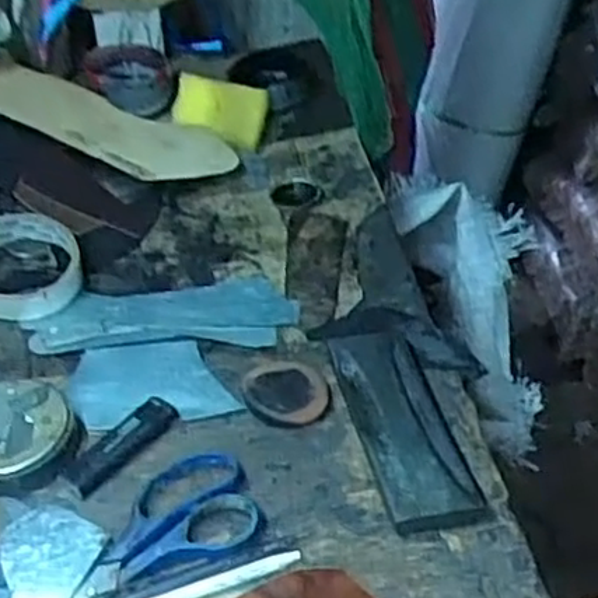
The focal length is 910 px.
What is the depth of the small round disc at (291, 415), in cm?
57.5
